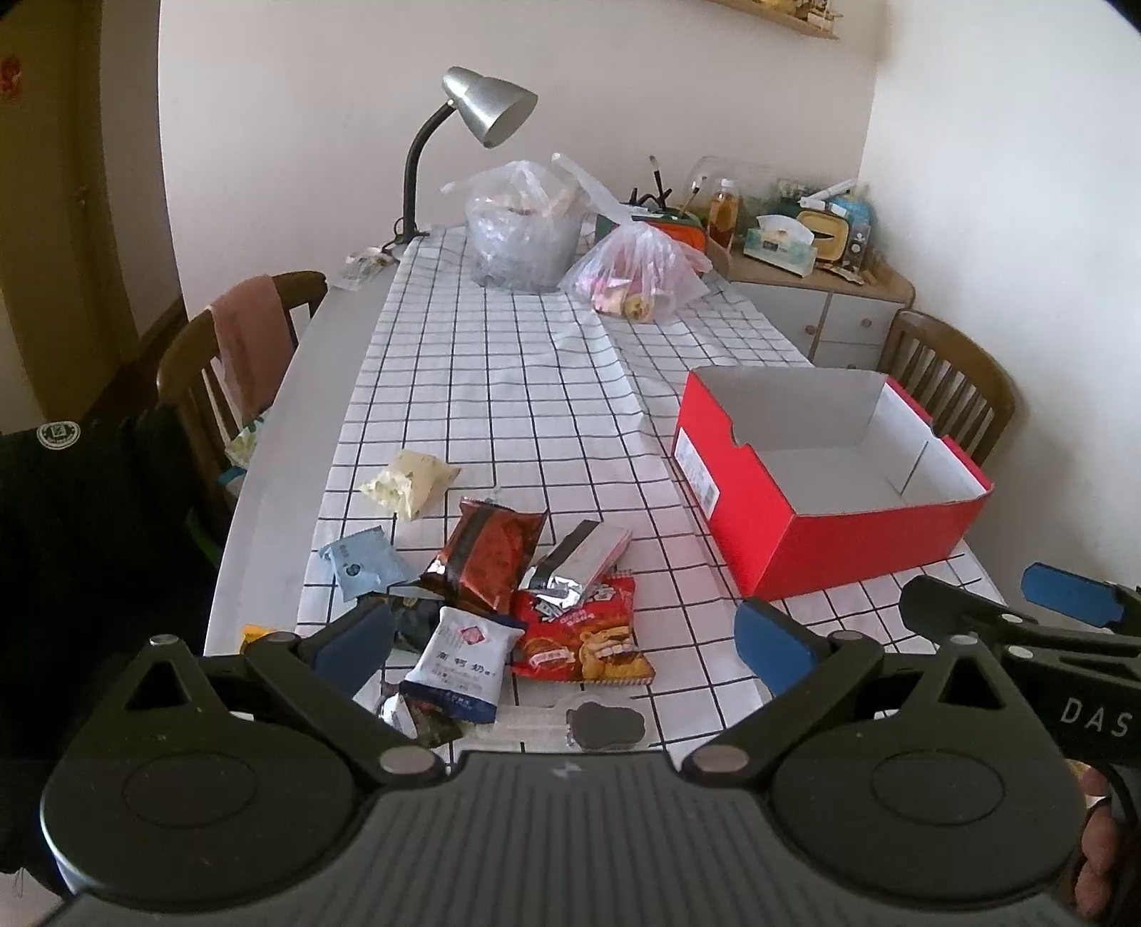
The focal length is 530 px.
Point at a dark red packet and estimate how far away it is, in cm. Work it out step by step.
Location: (481, 565)
Endpoints: (449, 537), (525, 568)
Apparent size = √((525 − 449)² + (568 − 537)²) = 82 px
Real size ≈ 6.1 cm
Distance = focal length × real size / apparent size = 530 × 6.1 / 82 = 39.4 cm
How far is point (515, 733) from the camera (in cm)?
32.5
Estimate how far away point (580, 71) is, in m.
0.959
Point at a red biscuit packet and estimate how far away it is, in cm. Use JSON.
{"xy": [588, 642], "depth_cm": 35.2}
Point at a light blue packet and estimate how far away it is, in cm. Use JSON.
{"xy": [366, 565], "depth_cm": 38.8}
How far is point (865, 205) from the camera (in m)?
1.182
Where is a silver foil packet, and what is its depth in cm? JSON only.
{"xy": [564, 577], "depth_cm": 37.6}
